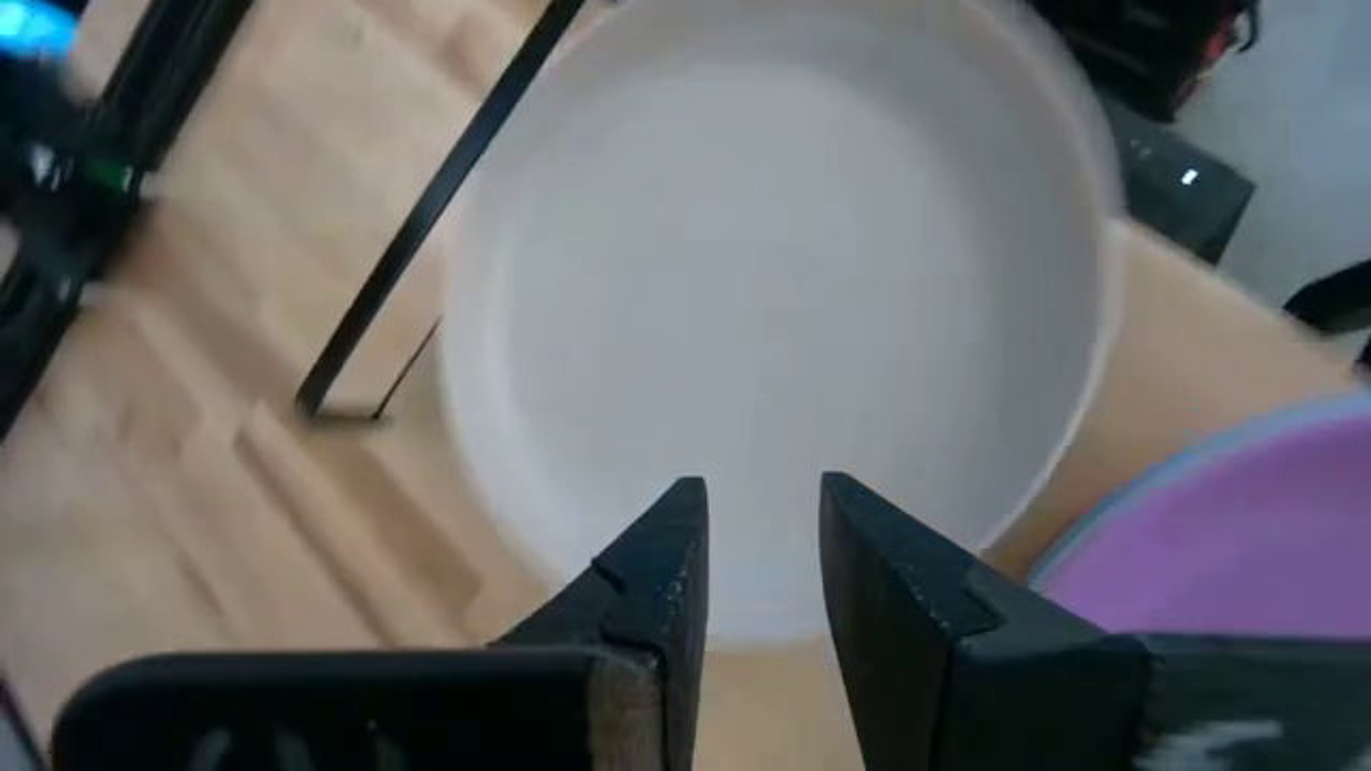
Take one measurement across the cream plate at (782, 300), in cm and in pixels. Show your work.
True size ≈ 18.8 cm
Edges: (444, 322), (1108, 322)
Apparent size = 1108 - 444 = 664 px
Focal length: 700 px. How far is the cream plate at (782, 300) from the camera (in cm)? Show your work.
Distance from the camera = focal length * true size / apparent size = 700 * 18.8 / 664 = 19.8 cm
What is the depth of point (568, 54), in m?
0.210
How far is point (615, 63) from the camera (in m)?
0.214
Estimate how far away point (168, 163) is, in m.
0.559
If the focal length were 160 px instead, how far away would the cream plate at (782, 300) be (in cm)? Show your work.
Distance from the camera = focal length * true size / apparent size = 160 * 18.8 / 664 = 4.5 cm
